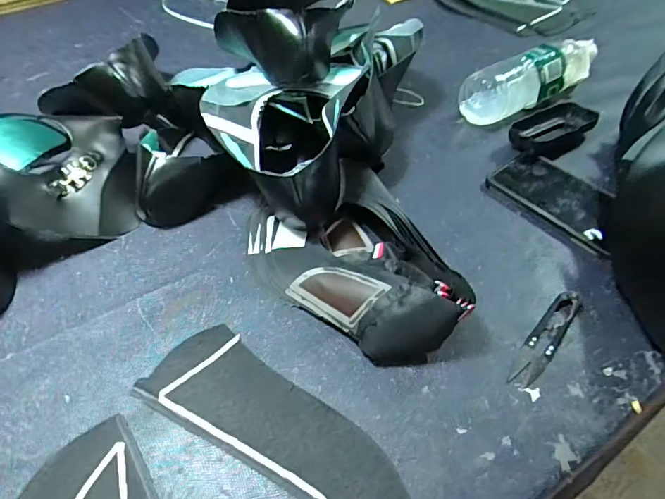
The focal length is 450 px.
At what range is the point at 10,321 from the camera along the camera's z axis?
15.35 inches

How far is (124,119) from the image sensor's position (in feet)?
1.622

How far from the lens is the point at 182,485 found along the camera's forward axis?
30.2cm

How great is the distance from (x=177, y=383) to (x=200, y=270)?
0.116 metres

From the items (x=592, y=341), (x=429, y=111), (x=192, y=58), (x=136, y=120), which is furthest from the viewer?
(x=192, y=58)

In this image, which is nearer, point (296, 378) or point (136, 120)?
point (296, 378)

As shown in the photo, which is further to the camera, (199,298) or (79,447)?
(199,298)

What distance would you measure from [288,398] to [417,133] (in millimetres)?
375

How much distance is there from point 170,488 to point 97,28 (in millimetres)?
758

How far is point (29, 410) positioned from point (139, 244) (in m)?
0.170

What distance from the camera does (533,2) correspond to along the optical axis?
0.814 metres

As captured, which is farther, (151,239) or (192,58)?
(192,58)

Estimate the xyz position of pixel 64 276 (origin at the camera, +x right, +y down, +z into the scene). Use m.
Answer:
(-0.251, 0.025, 0.423)

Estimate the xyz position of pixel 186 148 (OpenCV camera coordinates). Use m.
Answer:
(-0.178, -0.123, 0.548)

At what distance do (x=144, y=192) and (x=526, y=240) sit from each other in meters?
0.375

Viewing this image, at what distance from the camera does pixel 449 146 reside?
55.4 cm

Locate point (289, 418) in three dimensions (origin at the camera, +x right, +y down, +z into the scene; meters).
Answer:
(-0.031, 0.124, 0.331)

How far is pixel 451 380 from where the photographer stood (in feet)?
1.143

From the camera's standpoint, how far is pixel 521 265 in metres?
0.426

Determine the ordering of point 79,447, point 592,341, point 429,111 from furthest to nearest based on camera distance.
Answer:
point 429,111 > point 592,341 > point 79,447

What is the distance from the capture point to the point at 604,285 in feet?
1.320

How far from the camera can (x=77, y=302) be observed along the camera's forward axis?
1.326 feet

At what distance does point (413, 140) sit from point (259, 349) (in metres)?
0.334
